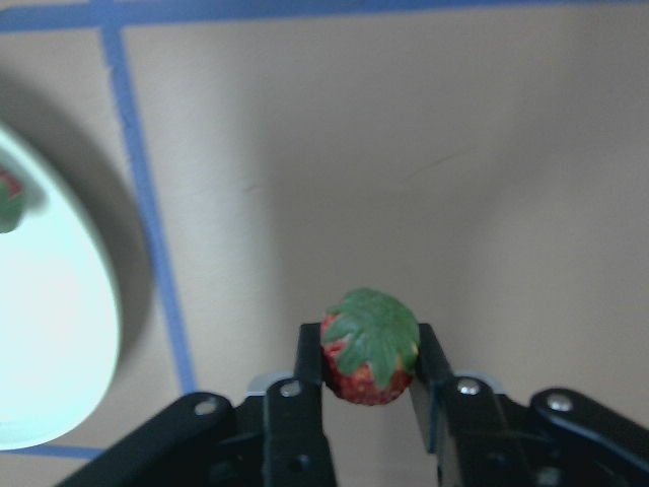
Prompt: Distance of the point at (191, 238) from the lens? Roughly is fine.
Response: 0.22m

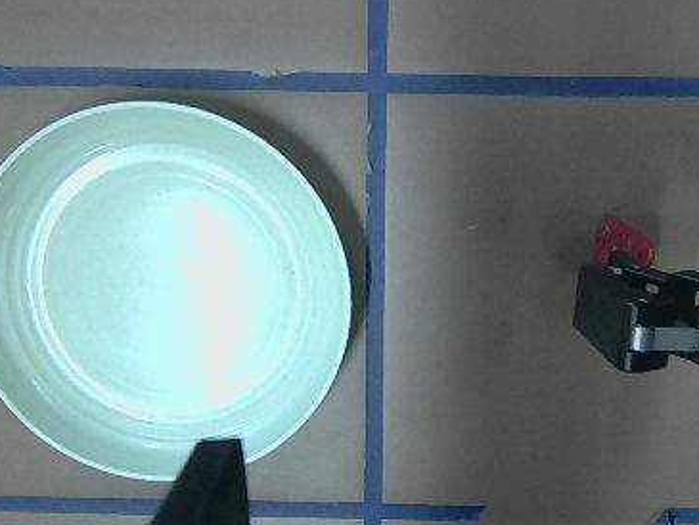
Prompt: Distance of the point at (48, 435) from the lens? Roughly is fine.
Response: 0.50m

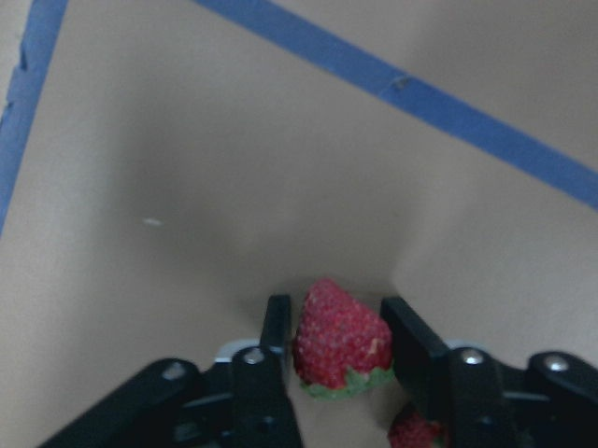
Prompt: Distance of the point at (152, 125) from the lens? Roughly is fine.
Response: 0.15m

